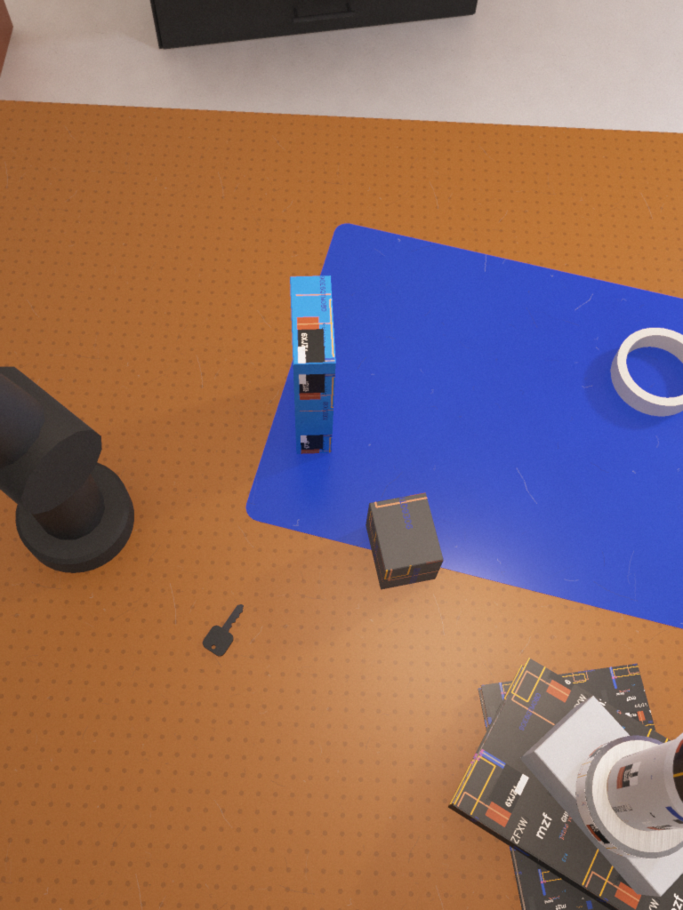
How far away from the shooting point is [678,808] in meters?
0.521

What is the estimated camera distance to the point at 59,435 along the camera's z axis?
664mm

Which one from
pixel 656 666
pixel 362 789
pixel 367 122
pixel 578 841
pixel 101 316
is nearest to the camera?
pixel 578 841

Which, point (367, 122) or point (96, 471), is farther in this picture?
point (367, 122)

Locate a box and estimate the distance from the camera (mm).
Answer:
(313,363), 746 mm

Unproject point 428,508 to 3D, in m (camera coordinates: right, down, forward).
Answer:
(0.080, 0.050, 0.824)

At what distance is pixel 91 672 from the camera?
81.5 centimetres

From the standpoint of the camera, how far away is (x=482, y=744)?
78.2 cm

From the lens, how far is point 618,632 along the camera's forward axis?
845mm

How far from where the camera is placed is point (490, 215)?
1044mm

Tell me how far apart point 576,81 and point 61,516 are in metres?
1.663

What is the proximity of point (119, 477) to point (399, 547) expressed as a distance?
0.965 feet

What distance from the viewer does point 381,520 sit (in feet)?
2.684

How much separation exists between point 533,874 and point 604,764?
0.146 meters

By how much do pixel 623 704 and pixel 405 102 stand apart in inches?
59.02

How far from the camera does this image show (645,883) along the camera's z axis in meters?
0.672

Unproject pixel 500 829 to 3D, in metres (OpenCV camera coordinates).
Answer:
(0.129, 0.304, 0.726)

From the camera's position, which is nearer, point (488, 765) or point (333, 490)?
point (488, 765)
